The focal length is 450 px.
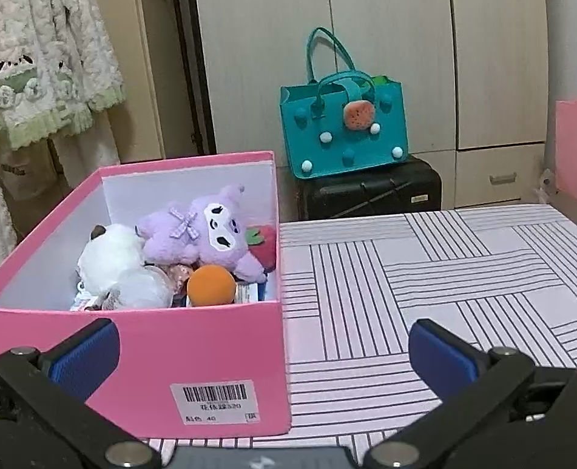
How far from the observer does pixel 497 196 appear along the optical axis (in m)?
1.368

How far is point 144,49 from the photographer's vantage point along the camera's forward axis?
117.5 cm

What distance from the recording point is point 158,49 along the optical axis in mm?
1234

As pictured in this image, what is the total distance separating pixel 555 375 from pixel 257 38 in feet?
3.774

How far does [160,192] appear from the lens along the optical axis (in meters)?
0.498

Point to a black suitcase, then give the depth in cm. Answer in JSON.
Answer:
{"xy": [369, 195], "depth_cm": 106.4}

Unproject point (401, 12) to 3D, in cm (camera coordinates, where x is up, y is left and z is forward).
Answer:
(59.6, -31.4, 109.8)

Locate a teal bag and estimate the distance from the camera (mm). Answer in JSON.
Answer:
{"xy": [342, 128], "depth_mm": 1042}

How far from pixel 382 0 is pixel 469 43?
289 mm

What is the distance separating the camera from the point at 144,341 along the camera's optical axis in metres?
0.237

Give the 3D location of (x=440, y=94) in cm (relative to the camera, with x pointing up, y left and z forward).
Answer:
(39.5, -44.1, 120.7)

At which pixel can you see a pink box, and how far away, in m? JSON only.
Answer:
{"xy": [157, 358], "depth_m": 0.243}

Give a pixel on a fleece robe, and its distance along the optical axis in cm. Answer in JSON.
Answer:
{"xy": [11, 43], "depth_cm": 76.4}

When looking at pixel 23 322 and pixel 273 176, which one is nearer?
pixel 23 322

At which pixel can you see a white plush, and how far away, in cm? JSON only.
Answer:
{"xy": [108, 258], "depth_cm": 39.1}

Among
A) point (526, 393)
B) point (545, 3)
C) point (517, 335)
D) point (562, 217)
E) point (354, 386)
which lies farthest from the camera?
point (545, 3)

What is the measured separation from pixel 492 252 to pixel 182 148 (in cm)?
114.9

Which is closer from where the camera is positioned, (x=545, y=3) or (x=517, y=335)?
(x=517, y=335)

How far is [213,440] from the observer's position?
0.277 meters

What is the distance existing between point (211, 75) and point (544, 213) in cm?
88.1

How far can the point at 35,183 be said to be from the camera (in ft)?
4.203

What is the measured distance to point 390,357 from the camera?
34.2cm

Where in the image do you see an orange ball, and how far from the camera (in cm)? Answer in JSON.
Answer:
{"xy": [213, 286], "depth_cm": 36.6}
